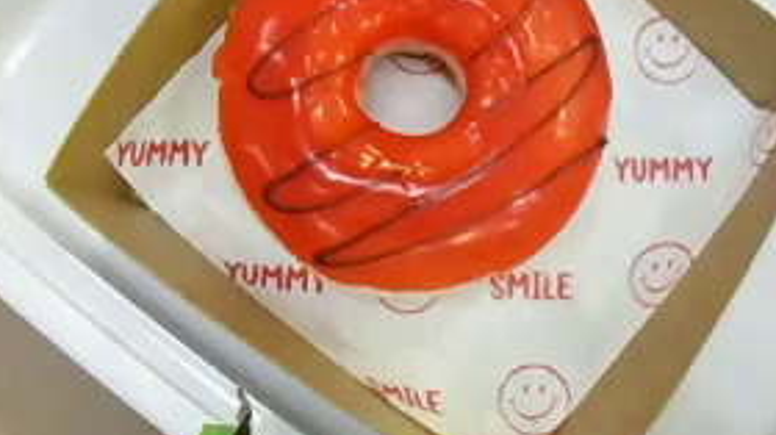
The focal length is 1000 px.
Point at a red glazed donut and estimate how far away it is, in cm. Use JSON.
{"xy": [392, 211], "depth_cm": 21.3}
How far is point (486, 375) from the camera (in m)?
0.24
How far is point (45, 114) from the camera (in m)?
0.23
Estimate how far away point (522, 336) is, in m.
0.24
